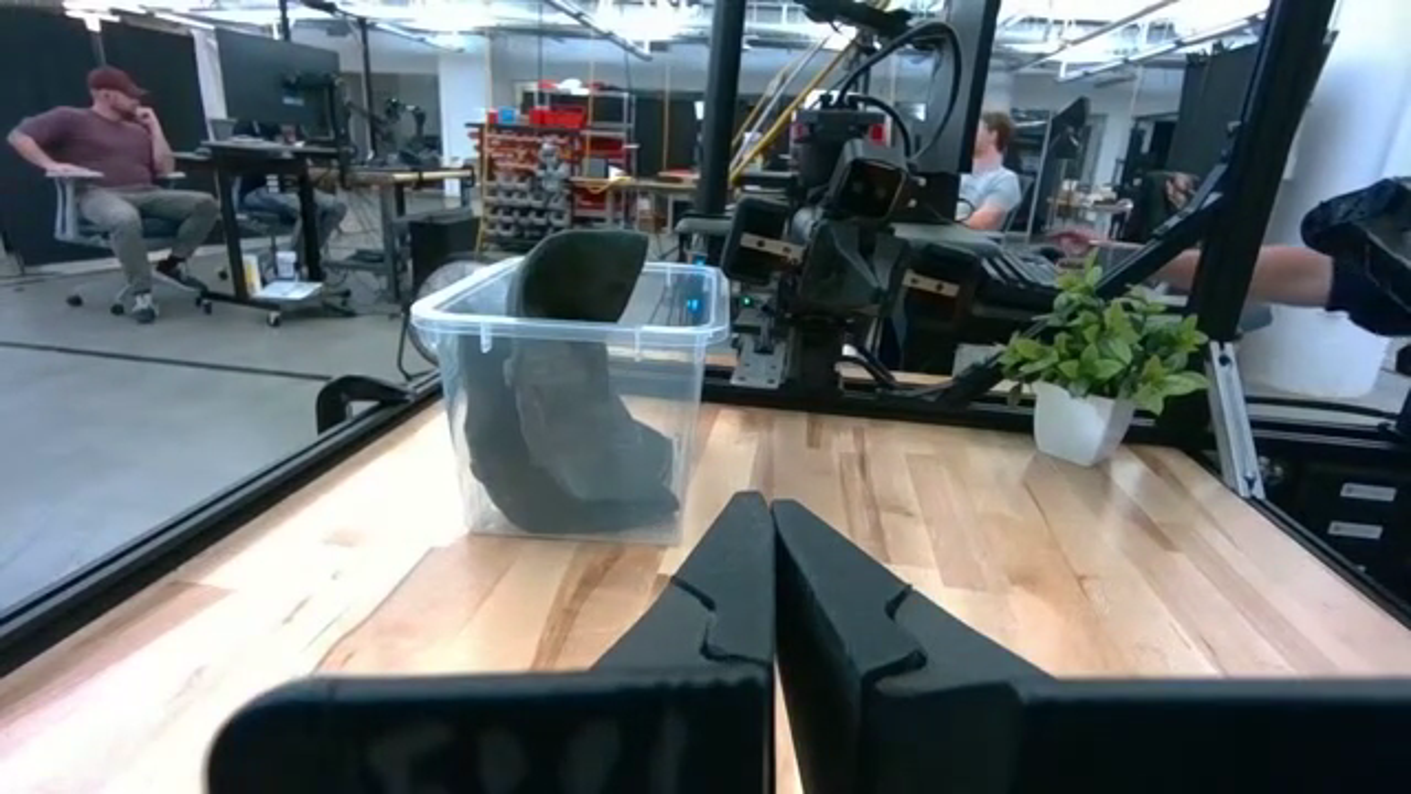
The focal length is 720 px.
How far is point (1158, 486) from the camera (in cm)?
60.7
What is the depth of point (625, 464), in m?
0.45
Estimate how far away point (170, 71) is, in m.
4.05
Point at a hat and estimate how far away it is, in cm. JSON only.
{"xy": [111, 78], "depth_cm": 391.5}
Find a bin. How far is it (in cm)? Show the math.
Position in the image: (569, 393)
Edges: (443, 396), (697, 403)
Span in pixels = sqrt((697 - 443)**2 + (403 - 396)**2) = 254 px
True span ~ 15.3 cm
Depth = focal length * true span / span in pixels = 720 * 15.3 / 254 = 43.4 cm
